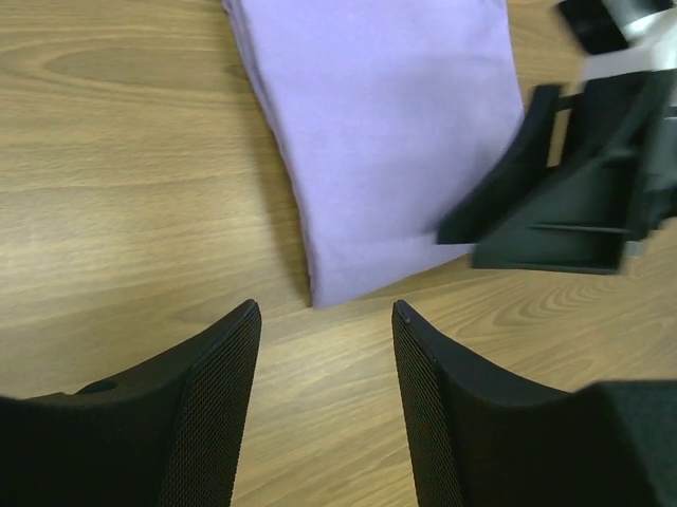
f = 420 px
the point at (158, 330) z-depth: 237mm.
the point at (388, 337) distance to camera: 313mm.
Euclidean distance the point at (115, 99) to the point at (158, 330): 133mm.
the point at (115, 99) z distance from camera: 231mm.
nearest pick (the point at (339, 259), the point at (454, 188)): The point at (339, 259).
